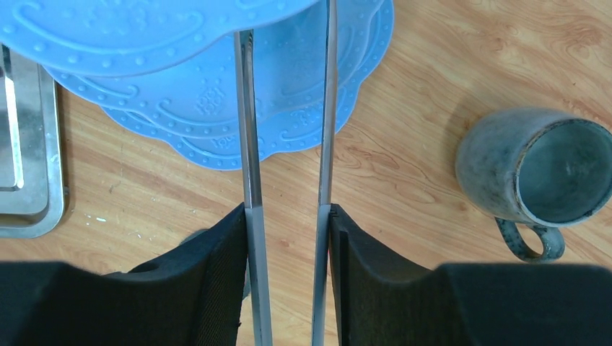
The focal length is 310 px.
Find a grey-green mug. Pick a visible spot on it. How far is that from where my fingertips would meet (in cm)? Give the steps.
Where the fingertips would meet: at (290, 211), depth ≈ 14.9 cm
Grey-green mug: at (534, 160), depth ≈ 28.7 cm
Ahead = object depth - fingertip depth = 28.7 - 14.9 = 13.8 cm
Right of the fingertips ≈ 22.2 cm
Down from the fingertips ≈ -3.0 cm
Total distance = sqrt(ahead^2 + right^2 + down^2) = sqrt(13.8^2 + 22.2^2 + (-3.0)^2) = 26.3 cm
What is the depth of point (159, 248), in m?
0.301
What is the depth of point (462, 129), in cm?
29.6
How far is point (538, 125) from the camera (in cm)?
21.6
